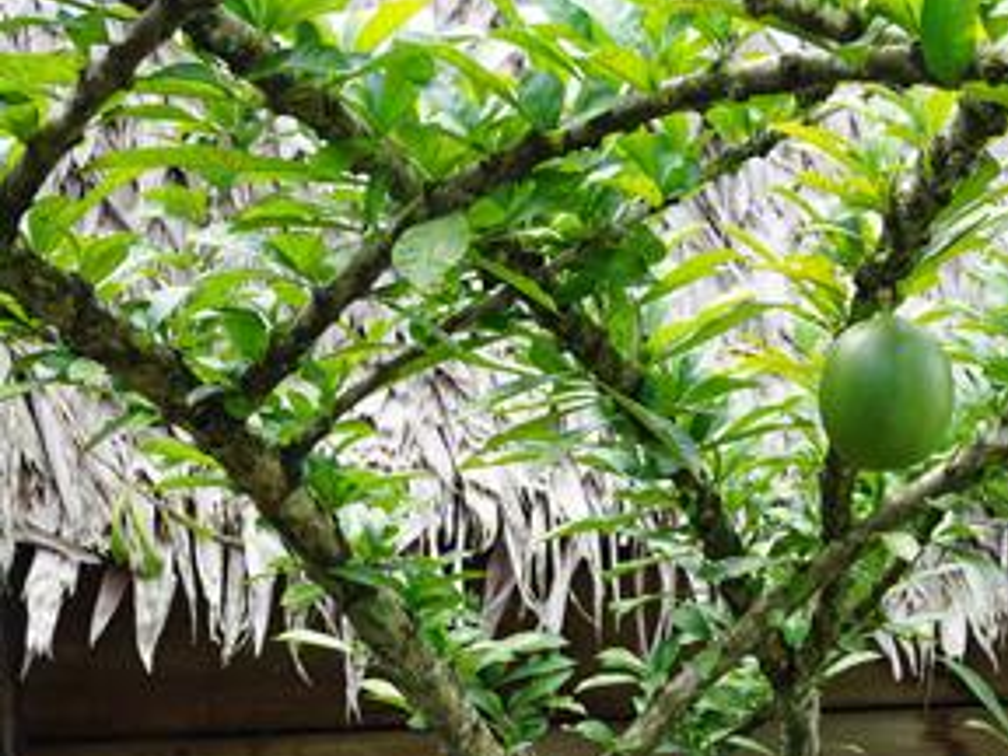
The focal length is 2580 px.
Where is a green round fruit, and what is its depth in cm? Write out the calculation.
Location: (887, 393)
Edge pixels: (883, 470), (887, 316)
Size in pixels = √((887 - 883)² + (470 - 316)²) = 154 px
Actual size ≈ 15.3 cm
Distance = focal length · actual size / size in pixels = 2580 · 15.3 / 154 = 256.3 cm
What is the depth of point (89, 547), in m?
3.779
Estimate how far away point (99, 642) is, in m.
4.269
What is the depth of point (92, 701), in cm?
428.2
